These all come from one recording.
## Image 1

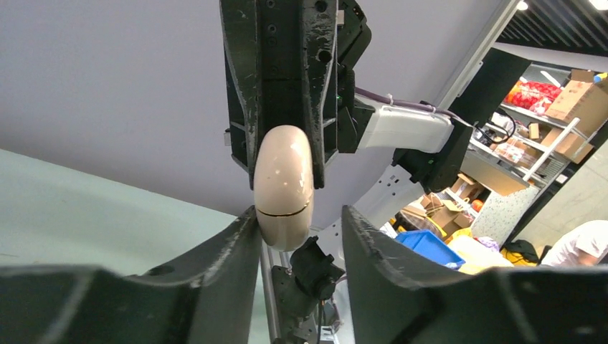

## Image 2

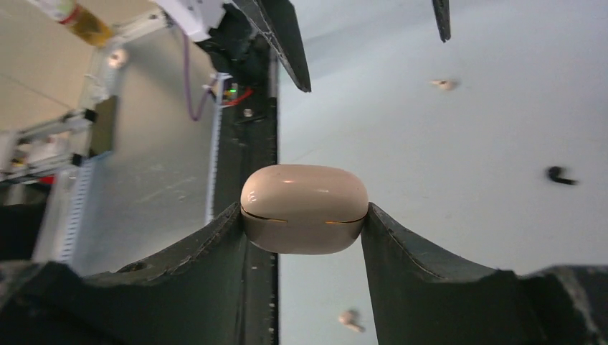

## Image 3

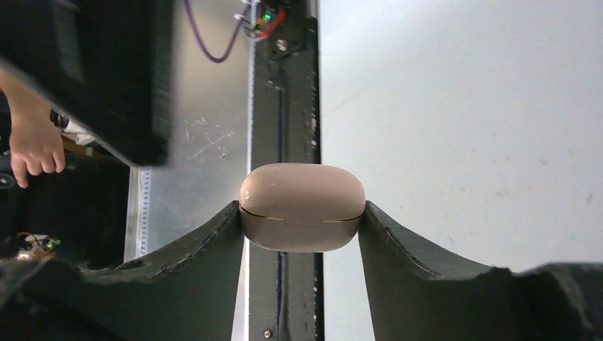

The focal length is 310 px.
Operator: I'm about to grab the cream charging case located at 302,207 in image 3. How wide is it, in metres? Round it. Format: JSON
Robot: {"answer_m": 0.05}
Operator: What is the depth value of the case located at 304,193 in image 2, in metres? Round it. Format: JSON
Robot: {"answer_m": 0.12}
